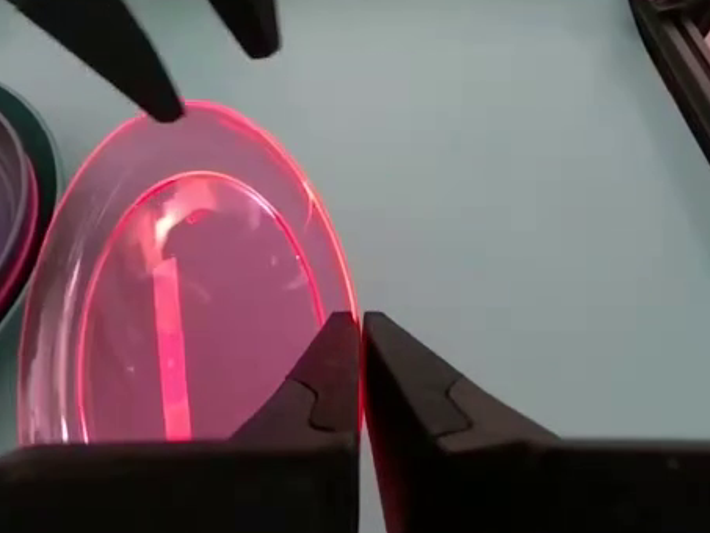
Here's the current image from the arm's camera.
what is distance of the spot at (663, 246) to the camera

It's 10.9 inches away.

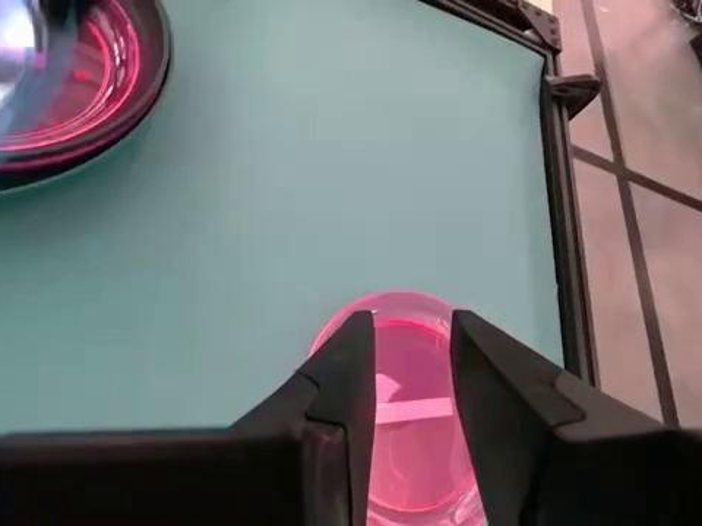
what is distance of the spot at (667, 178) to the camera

It's 84.1 inches away.

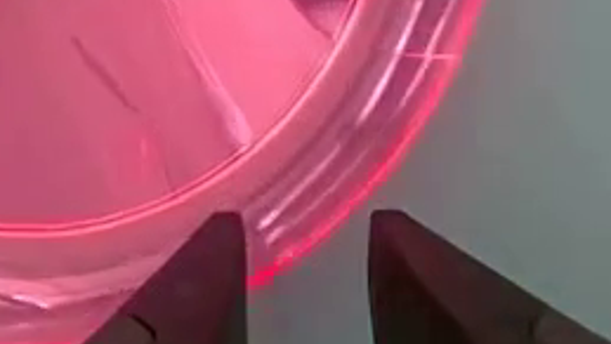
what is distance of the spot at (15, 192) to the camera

It's 5.3 inches away.

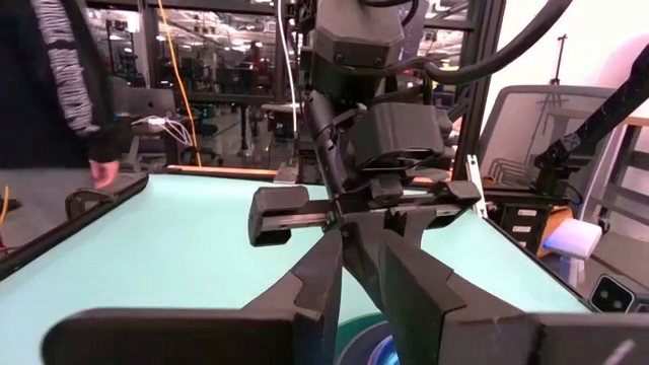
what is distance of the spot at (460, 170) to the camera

It's 30.9 inches away.

